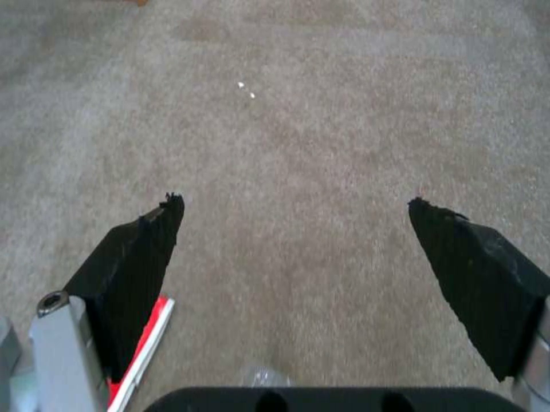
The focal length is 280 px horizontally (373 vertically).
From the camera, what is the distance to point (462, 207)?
1.025ft

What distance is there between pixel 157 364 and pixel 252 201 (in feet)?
0.538

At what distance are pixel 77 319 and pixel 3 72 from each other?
25.91 inches

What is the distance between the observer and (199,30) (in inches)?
20.08

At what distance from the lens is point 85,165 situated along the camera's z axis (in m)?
0.390

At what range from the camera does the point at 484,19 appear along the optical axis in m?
0.452

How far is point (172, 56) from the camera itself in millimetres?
483

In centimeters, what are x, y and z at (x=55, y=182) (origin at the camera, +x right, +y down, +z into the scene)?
(-30.4, -2.5, 38.1)

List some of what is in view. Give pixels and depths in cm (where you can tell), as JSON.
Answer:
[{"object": "carpet", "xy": [298, 171], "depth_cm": 35.3}, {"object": "wrapper", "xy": [149, 337]}]

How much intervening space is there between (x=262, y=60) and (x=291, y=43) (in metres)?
0.056

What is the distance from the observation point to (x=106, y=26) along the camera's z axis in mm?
544

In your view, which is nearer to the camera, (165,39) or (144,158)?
(144,158)

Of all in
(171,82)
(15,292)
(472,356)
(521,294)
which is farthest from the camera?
(171,82)

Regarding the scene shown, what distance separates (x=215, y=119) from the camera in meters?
0.406

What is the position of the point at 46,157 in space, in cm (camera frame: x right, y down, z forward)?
(-33.7, -5.5, 40.5)

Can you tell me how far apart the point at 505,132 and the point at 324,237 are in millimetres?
259

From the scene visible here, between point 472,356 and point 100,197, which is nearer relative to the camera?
point 472,356

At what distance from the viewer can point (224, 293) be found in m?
0.294
